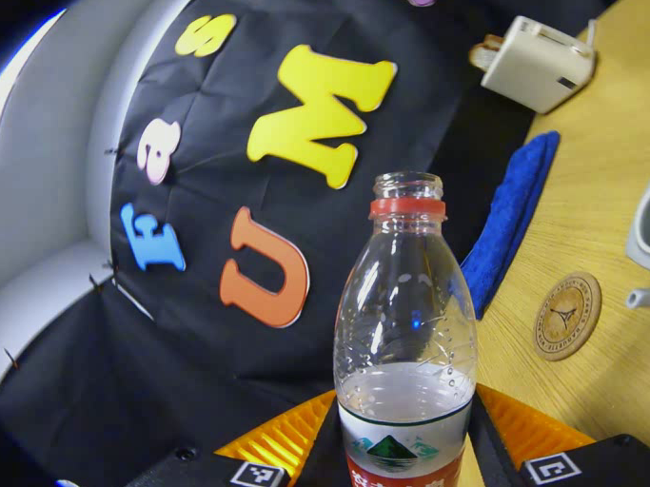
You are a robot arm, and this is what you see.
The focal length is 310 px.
Input: For this image, is the coaster seen at <566, 316> less than 4 inches away from the camera? Yes or no?
Output: no
Input: Can you tell how far the surface at <549, 89> is from the camera?
Output: 12.9 inches
Input: Which is nearer to us in this shot, the surface at <436, 443> or the surface at <544, 59>?
Output: the surface at <436, 443>
Input: Which sits closer to the camera, the bottle seen at <405, 342> or the surface at <464, 204>, in this frame?
Output: the bottle seen at <405, 342>
Input: Distance of the bottle seen at <405, 342> relative to the coaster seen at <566, 316>?
Output: 8.7 inches
Input: distance the surface at <544, 59> and the surface at <269, 151>
Output: 23.6 inches
